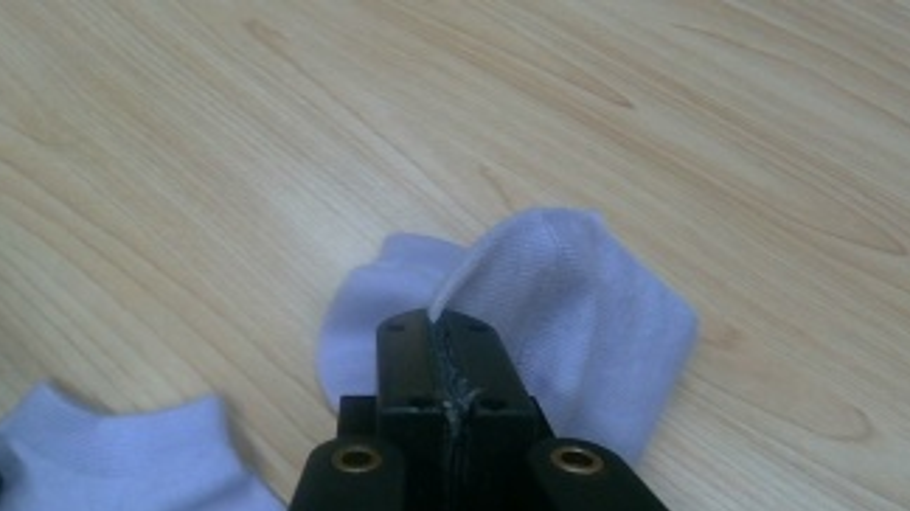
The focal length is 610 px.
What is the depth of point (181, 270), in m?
0.202
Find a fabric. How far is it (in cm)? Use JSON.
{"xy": [116, 481], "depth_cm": 16.9}
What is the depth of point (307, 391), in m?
0.183
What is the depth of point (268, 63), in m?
0.237
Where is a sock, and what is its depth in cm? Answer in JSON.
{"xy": [622, 357], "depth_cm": 15.3}
